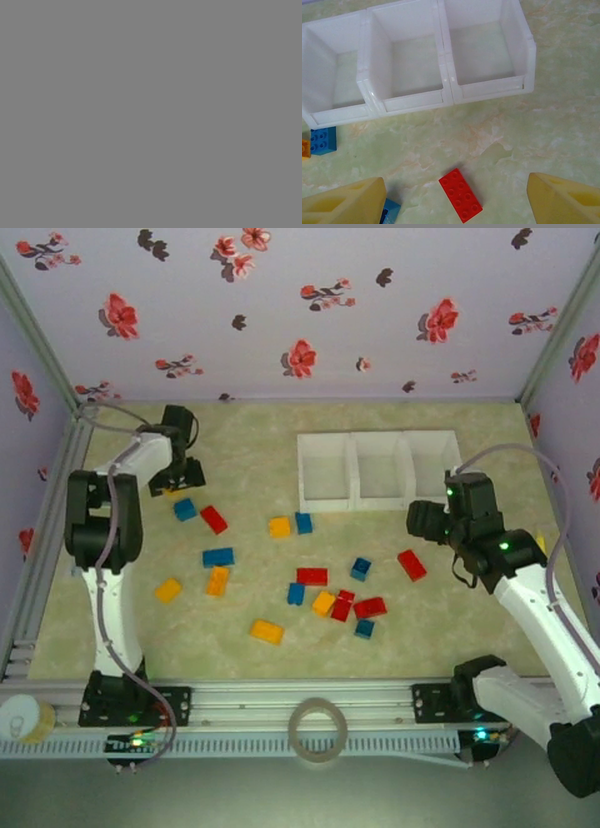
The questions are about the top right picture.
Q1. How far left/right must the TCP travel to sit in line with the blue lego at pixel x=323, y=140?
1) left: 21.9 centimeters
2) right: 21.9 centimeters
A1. 1) left: 21.9 centimeters

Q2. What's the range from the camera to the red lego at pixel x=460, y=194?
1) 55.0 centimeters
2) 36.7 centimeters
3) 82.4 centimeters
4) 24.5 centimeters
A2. 4) 24.5 centimeters

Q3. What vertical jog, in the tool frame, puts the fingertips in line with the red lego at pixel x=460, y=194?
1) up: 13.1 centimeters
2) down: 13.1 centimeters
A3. 2) down: 13.1 centimeters

